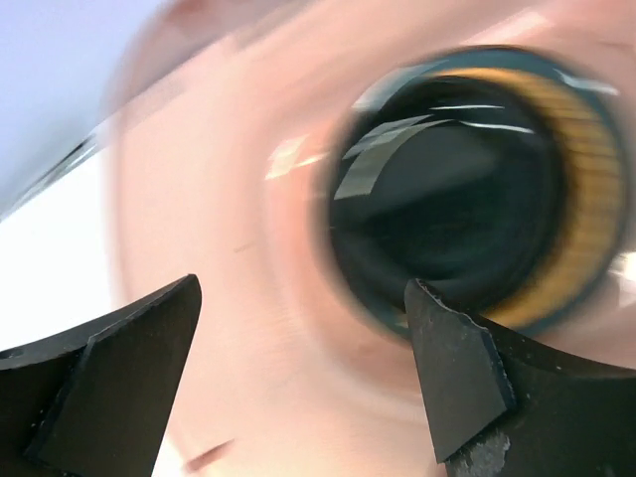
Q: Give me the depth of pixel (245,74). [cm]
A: That's 42.6 centimeters.
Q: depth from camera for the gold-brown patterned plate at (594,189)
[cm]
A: 21.9 centimeters or so.
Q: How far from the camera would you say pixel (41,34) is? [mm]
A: It's 411 millimeters away.
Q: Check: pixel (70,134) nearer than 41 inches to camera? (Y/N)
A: Y
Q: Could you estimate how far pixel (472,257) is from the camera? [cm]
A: Close to 23.7 centimeters.
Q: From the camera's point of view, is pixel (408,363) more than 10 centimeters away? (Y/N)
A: Y
